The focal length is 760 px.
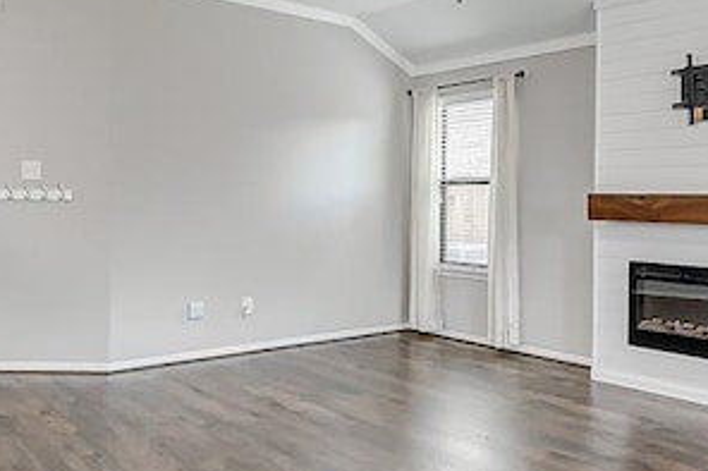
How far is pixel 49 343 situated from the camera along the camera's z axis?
5.70 meters

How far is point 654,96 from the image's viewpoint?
4.65m

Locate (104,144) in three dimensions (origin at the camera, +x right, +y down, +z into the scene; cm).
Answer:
(-169, -65, 563)

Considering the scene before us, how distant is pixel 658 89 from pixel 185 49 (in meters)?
3.45

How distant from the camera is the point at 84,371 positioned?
5.65m

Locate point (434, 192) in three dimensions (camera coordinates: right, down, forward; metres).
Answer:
(0.75, -0.39, 6.82)

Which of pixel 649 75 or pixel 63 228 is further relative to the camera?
pixel 63 228

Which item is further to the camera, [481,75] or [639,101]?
[481,75]

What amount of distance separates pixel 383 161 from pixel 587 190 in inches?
82.7

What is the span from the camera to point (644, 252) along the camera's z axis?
478 centimetres

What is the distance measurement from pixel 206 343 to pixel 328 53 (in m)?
2.56

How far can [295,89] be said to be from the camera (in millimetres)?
6372

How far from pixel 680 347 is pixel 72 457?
342 centimetres

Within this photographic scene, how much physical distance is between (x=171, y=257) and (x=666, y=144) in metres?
3.62

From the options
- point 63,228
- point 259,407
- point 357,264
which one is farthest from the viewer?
point 357,264

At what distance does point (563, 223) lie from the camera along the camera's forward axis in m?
5.69

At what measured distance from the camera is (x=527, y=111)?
5960mm

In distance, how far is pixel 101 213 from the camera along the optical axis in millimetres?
5641

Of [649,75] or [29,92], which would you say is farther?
[29,92]

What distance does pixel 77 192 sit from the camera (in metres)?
5.65

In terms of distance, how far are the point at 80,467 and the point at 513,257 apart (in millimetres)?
3468

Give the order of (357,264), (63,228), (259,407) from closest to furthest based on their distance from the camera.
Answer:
(259,407), (63,228), (357,264)

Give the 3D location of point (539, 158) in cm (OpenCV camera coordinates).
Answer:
(149, -61, 587)
